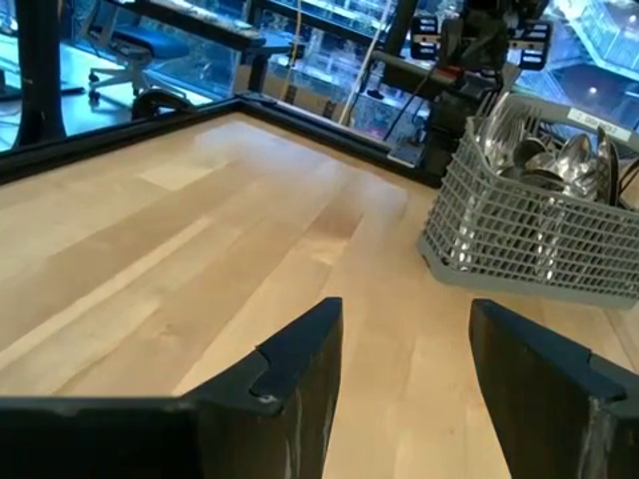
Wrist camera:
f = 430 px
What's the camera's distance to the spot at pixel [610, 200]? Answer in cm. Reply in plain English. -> From the lens, the spot at pixel [610, 200] is about 45.6 centimetres away.
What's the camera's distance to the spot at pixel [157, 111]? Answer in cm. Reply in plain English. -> From the lens, the spot at pixel [157, 111] is about 63.3 centimetres away.
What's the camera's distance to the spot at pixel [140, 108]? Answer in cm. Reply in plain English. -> From the lens, the spot at pixel [140, 108] is about 62.1 centimetres away.
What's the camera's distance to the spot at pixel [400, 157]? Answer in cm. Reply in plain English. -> From the lens, the spot at pixel [400, 157] is about 76.3 centimetres away.
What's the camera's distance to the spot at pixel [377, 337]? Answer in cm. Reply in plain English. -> From the lens, the spot at pixel [377, 337] is about 36.5 centimetres away.
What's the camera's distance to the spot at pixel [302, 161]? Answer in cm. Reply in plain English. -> From the lens, the spot at pixel [302, 161] is about 67.8 centimetres away.
